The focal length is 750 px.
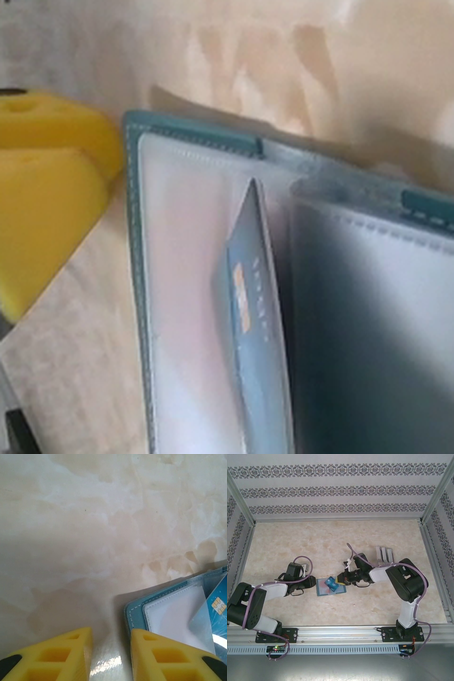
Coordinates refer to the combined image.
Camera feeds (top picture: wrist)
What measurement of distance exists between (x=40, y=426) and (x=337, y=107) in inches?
14.94

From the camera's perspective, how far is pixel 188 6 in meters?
0.154

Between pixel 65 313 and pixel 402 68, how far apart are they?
0.243 metres

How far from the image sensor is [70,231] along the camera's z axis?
18.0 cm

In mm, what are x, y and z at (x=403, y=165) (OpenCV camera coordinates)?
(24, -8, 100)

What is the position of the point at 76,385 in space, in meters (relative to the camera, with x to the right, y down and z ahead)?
(-0.064, 0.068, 0.324)

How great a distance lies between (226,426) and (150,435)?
5.3cm

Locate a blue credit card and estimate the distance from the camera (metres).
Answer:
(255,356), 0.116 metres

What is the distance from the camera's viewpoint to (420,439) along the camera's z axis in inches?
3.68

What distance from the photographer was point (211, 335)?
150mm

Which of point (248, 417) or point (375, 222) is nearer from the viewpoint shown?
point (375, 222)

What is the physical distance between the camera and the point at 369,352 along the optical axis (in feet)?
0.333

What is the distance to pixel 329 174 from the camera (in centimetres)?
11.3

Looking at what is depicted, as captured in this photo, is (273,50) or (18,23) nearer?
(273,50)

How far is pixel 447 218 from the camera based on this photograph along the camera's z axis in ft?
0.291

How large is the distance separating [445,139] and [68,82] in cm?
17.7

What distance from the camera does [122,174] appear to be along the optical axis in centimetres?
21.3

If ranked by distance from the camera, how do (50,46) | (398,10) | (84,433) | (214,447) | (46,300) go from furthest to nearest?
(46,300) > (84,433) > (50,46) > (214,447) > (398,10)
